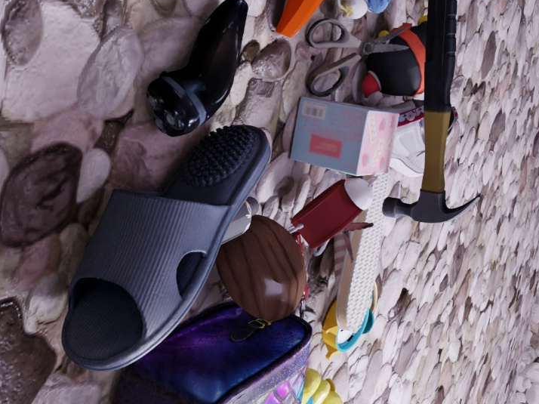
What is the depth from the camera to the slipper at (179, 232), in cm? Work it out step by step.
Opposite edges: (224, 126), (95, 371)
Physical size across the line of sight: about 22.9 cm
Size in pixels = sqrt((224 - 95)^2 + (371 - 126)^2) = 277 px
Focal length: about 690 px
Distance = focal length * physical size / size in pixels = 690 * 22.9 / 277 = 57.0 cm
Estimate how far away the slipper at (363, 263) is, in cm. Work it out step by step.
Opposite edges: (380, 174), (349, 334)
Physical size across the line of sight: about 23.3 cm
Size in pixels = sqrt((380 - 349)^2 + (334 - 174)^2) = 163 px
Distance = focal length * physical size / size in pixels = 690 * 23.3 / 163 = 98.6 cm
